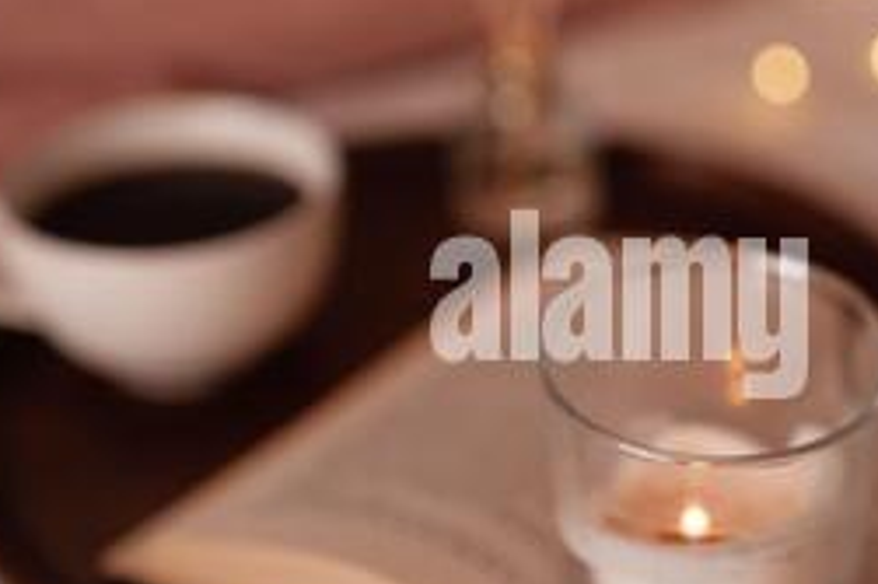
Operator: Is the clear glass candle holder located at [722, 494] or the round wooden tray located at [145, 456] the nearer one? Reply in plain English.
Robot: The clear glass candle holder is nearer.
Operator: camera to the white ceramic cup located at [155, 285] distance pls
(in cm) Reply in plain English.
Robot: It's roughly 58.4cm from the lens.
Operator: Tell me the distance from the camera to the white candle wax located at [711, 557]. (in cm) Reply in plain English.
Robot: Maybe 50.8cm.
